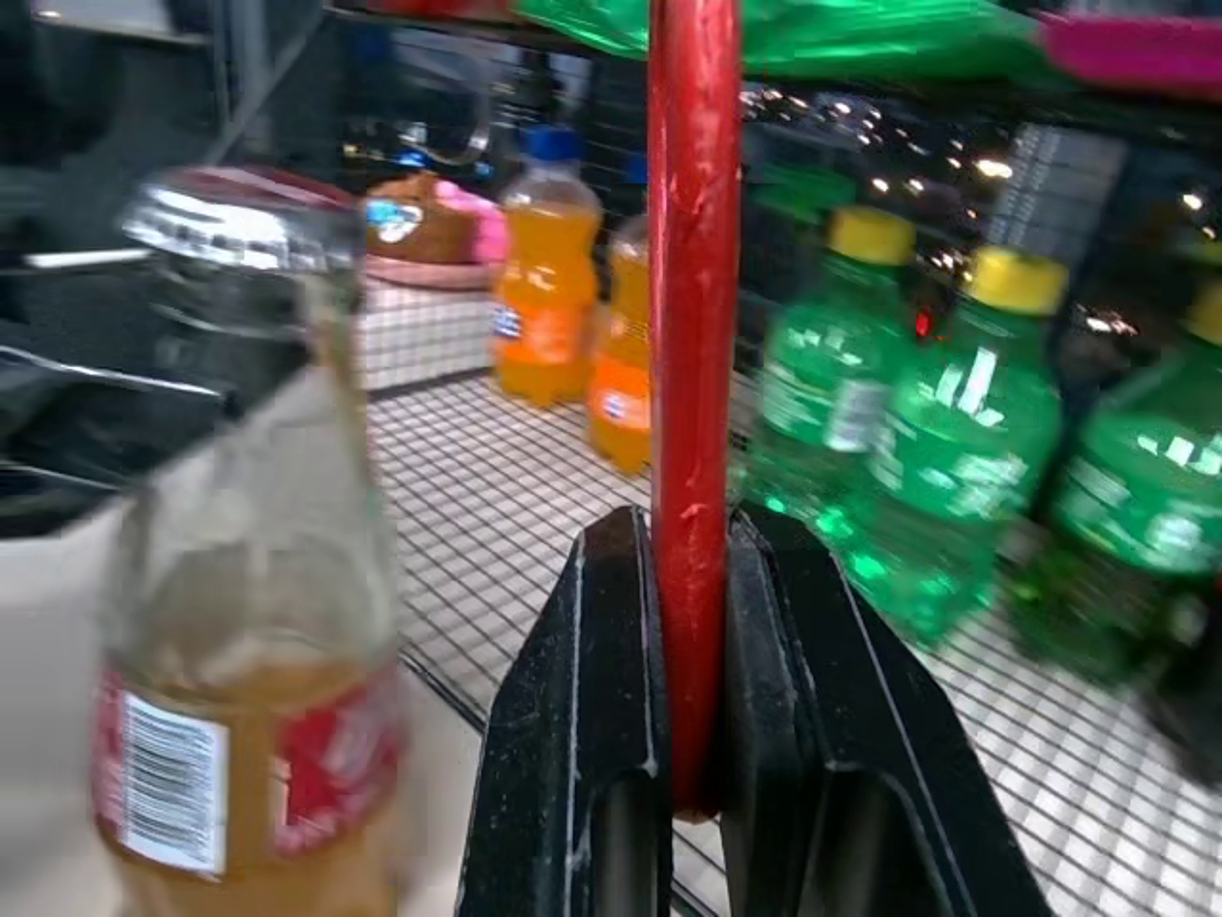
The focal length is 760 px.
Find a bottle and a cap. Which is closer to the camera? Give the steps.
Bottle: at (554, 211), depth ≈ 42.4 cm
Cap: at (871, 237), depth ≈ 29.7 cm
Compare the depths: 29.7 < 42.4
Closer: cap
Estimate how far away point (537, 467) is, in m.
0.415
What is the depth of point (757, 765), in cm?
6.0
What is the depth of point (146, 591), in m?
0.124
